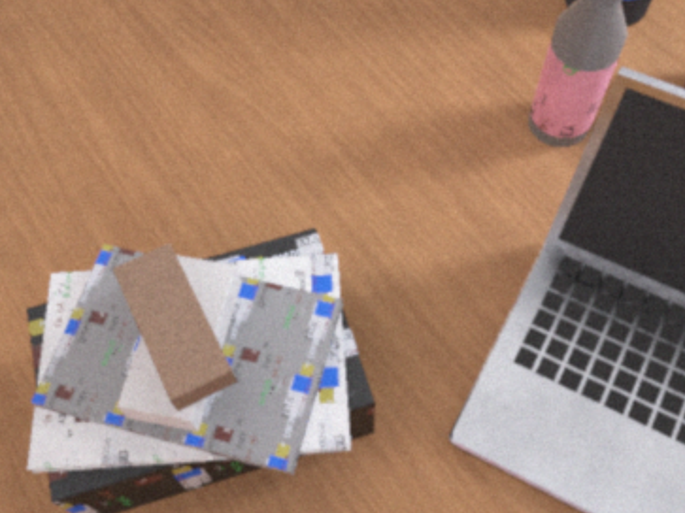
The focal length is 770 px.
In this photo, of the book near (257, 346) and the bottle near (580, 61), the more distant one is the bottle.
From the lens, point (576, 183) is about 24.0 inches away.
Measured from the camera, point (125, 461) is 20.2 inches away.
